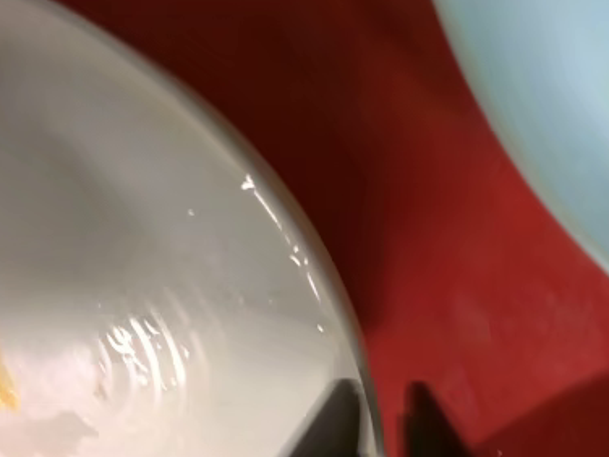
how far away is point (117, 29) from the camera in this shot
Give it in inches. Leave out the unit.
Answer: 4.5
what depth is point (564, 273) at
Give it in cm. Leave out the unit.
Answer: 9.5
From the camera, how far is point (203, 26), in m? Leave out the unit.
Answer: 0.106
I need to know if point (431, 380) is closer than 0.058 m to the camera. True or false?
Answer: False.
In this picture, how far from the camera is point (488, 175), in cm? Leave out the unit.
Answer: 9.5
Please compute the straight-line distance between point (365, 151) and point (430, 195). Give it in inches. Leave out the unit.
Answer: 0.6
